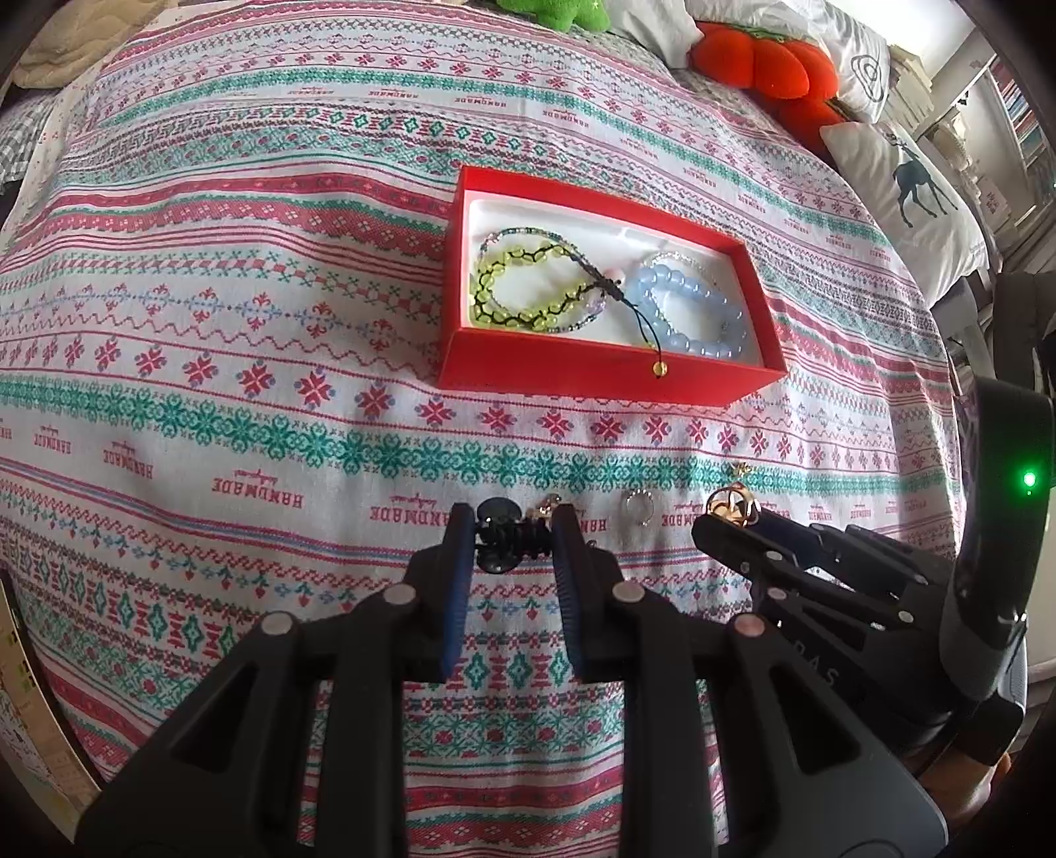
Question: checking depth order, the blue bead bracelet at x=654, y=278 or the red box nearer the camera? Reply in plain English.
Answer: I'd say the red box.

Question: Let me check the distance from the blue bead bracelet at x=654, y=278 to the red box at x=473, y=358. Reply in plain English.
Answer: 10.6 cm or so.

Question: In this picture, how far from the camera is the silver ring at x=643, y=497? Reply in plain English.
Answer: Roughly 19.7 cm from the viewpoint.

